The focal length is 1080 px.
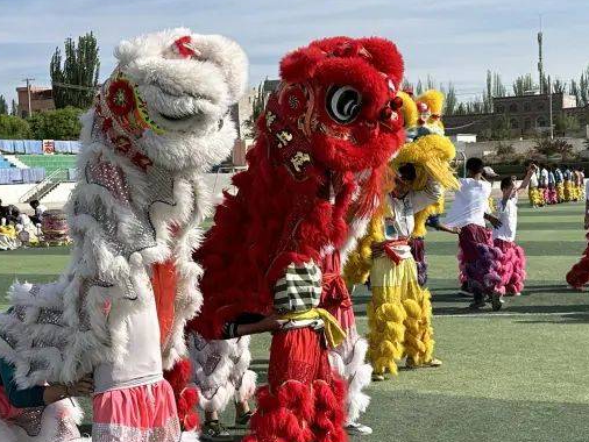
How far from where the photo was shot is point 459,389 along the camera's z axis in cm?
822

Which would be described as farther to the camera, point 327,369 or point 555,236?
point 555,236

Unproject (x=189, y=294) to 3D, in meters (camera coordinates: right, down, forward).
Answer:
(-0.46, 0.32, 4.71)

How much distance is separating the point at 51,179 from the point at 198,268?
47.2 m

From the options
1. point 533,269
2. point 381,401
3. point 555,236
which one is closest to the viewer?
point 381,401

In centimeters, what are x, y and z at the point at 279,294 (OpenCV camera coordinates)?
(-7, 37, 539)

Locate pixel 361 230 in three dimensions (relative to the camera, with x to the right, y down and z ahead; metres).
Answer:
(0.37, 0.05, 5.95)

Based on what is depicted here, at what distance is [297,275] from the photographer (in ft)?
17.8

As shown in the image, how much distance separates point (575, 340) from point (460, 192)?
7.90ft

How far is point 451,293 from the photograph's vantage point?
14.4 meters

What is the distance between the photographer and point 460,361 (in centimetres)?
942

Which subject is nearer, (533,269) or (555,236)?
(533,269)

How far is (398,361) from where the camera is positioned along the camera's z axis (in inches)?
350

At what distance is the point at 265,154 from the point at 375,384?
3287 millimetres

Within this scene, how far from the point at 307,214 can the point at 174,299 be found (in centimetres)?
109

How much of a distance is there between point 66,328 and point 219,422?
10.0 ft

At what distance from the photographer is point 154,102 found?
4.22 m

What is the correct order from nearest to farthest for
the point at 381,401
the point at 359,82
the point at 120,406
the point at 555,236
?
the point at 120,406
the point at 359,82
the point at 381,401
the point at 555,236

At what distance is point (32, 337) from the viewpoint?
4414 millimetres

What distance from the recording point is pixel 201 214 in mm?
4558

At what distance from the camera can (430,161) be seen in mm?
8814

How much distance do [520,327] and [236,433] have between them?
16.0 feet

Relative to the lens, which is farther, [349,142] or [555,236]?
[555,236]
